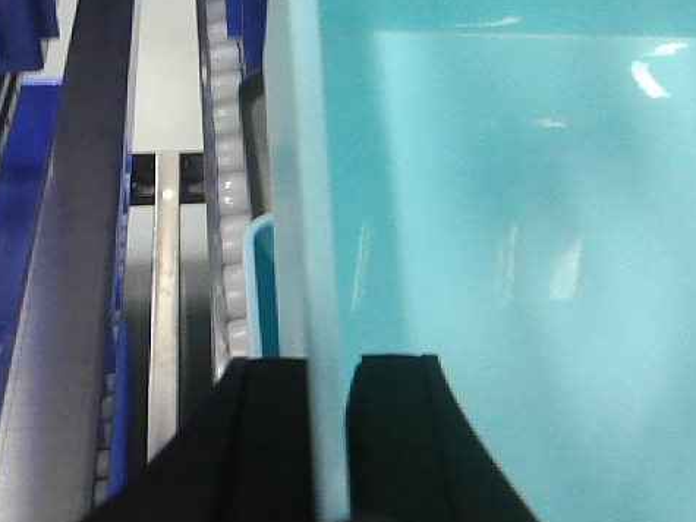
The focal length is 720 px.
Pick the nearer of point (235, 66) and the pale blue bin at (529, 244).
the pale blue bin at (529, 244)

Could you figure out which of point (62, 137) and point (213, 464) is farther away?
point (62, 137)

between point (315, 411) and point (255, 351) which is further from camera
point (255, 351)

Along the viewing direction, how far away is point (103, 163)? A rough figure will do.
around 17 in

depth of point (513, 505)
A rough figure will do.
around 3 in

